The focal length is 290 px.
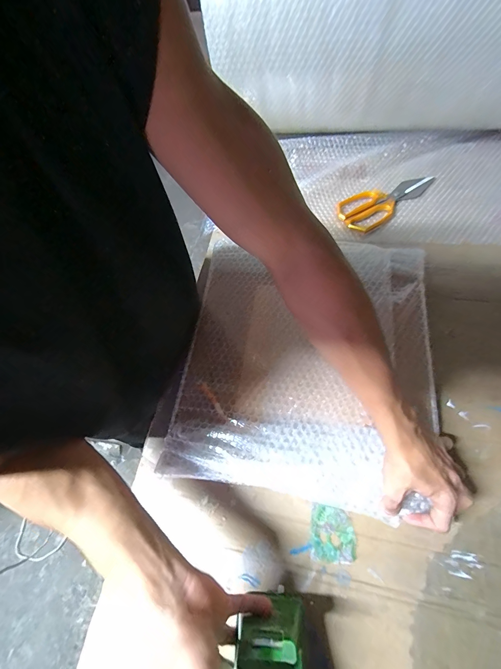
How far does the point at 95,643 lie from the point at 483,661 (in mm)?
441

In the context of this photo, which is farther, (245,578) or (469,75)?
(469,75)

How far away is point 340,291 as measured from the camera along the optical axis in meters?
0.25

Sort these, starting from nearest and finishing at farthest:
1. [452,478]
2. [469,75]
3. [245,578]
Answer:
[452,478], [245,578], [469,75]

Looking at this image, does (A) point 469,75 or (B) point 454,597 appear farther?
(A) point 469,75

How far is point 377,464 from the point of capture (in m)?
0.37

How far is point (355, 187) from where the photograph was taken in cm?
65.6

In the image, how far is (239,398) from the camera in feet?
1.39

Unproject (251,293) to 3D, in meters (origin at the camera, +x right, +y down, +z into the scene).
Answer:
(0.002, -0.071, 0.504)

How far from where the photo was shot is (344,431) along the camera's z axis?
1.262ft

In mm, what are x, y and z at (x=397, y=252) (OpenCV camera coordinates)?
(253, -142, 496)

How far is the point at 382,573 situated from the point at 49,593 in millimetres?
1263

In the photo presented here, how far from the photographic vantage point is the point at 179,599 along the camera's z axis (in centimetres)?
25.1

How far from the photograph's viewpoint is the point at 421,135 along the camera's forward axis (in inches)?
25.75

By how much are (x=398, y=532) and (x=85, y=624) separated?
1216mm

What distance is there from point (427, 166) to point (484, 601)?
0.74m

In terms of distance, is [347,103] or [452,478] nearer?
[452,478]

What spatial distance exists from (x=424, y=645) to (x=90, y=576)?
1186mm

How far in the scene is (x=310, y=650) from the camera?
331 millimetres

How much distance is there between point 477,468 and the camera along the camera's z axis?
38.9 centimetres

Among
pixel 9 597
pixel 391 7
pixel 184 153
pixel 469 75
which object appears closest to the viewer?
pixel 184 153

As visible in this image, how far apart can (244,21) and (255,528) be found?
82.1 cm

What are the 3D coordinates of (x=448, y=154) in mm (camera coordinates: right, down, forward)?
(426, -388, 621)
